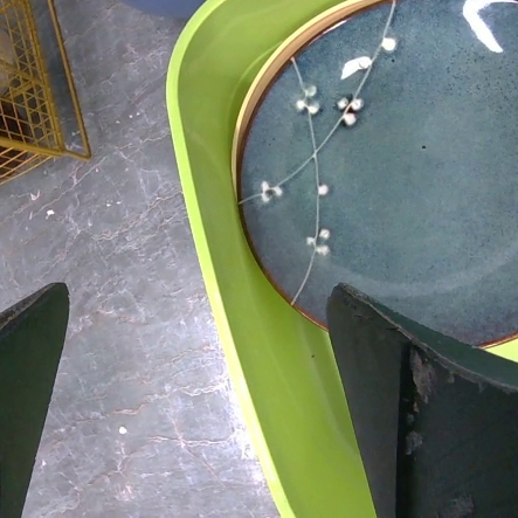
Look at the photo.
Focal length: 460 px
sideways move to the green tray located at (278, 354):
right by 2.0 inches
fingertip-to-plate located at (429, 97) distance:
8.4 inches
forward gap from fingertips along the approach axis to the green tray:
1.8 inches
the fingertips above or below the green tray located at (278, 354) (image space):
above
